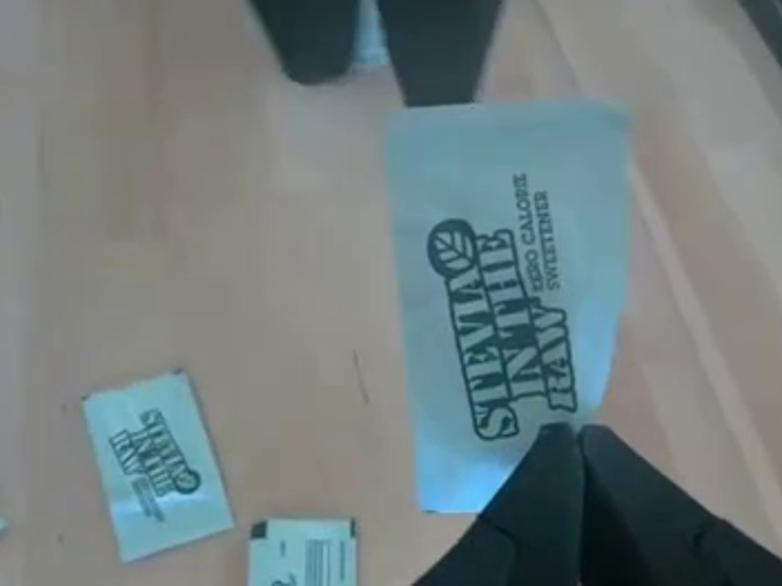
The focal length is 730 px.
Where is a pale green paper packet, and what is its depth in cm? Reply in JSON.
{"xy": [154, 457], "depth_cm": 24.6}
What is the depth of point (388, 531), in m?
0.255
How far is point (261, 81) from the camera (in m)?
0.349
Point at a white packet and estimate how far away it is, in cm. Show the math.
Position in the image: (506, 170)
Edge pixels: (402, 307), (620, 307)
Apparent size = 620 - 402 = 218 px
Physical size ≈ 3.1 cm
Distance = focal length * physical size / apparent size = 730 * 3.1 / 218 = 10.4 cm
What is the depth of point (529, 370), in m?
0.105
